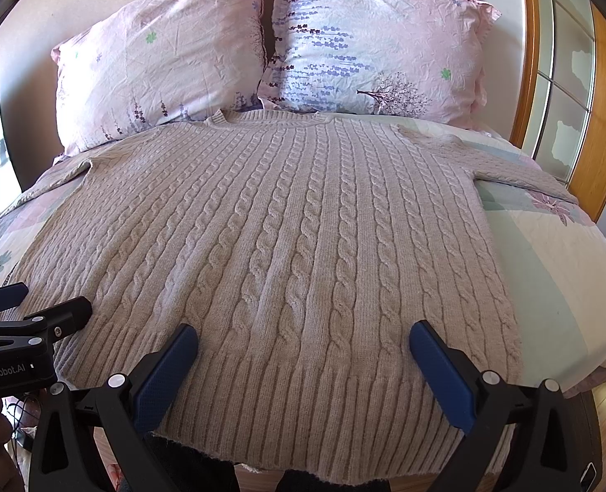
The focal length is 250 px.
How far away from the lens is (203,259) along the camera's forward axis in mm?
136

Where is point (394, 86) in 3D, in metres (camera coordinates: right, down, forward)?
(0.173, -0.307, 0.395)

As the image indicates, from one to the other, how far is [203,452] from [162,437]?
0.060 feet

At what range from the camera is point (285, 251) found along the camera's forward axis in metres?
0.141

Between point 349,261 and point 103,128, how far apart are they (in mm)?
596

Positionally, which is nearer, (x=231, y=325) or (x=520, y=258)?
(x=231, y=325)

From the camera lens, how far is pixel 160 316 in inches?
4.22

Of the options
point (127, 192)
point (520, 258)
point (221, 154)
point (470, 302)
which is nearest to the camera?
point (470, 302)

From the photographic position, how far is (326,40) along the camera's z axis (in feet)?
1.185

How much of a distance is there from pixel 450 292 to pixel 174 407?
143 millimetres

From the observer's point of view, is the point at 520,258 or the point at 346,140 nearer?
the point at 520,258

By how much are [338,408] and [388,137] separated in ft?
0.985

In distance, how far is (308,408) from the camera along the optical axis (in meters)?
0.081

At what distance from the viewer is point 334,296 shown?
0.390 ft

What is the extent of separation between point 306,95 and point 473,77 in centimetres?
37.2

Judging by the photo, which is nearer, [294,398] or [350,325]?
[294,398]

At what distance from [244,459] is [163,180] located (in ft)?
0.748

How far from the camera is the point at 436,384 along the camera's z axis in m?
0.072

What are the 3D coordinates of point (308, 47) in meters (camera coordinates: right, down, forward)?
(0.009, -0.380, 0.378)

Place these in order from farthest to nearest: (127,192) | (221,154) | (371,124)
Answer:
(371,124) → (221,154) → (127,192)

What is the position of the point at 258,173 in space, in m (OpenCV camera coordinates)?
(-0.037, -0.062, 0.208)

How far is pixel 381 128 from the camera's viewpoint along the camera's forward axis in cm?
31.6

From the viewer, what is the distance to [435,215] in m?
0.166
